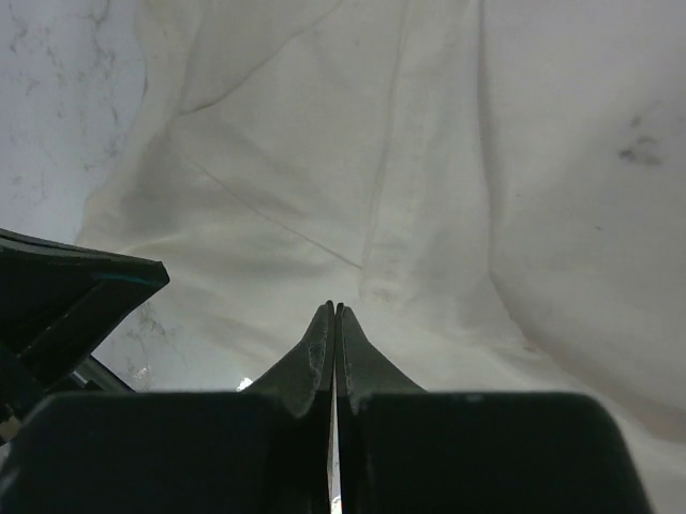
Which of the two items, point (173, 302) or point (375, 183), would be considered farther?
point (173, 302)

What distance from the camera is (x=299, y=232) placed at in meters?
0.24

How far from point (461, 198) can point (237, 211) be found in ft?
0.43

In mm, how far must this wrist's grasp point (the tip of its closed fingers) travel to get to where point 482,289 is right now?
99

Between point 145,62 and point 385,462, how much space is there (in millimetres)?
285

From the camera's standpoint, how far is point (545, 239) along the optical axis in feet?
0.65

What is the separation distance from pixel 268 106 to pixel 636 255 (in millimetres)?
196

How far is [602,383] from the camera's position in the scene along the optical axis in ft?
0.67

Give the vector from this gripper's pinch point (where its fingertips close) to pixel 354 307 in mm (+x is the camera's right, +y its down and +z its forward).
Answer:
(10, 8, 95)

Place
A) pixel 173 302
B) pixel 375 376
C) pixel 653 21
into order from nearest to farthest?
pixel 375 376, pixel 653 21, pixel 173 302

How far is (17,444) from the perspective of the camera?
0.03m

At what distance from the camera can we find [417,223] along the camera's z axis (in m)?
0.22

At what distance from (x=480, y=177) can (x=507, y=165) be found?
1.3cm

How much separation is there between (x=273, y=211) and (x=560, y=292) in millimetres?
158

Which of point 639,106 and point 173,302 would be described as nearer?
point 639,106

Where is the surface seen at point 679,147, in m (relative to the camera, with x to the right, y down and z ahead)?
(0.138, -0.045, 0.169)

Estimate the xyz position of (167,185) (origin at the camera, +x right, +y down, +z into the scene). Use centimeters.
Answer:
(-11.2, -4.7, 27.0)

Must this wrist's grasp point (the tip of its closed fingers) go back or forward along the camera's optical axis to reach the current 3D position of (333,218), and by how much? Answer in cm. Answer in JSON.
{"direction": "forward", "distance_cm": 8.5}

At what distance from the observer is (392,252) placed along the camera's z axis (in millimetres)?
227

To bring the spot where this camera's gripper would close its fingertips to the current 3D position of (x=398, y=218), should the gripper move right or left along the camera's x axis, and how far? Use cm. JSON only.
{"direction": "right", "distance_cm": 3.2}

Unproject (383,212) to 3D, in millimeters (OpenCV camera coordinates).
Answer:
(22, -24, 223)

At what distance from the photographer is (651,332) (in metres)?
0.19

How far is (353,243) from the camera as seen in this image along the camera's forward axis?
0.23 meters

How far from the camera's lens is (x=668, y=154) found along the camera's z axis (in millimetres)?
171

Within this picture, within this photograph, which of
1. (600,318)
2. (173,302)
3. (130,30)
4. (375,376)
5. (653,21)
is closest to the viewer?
(375,376)
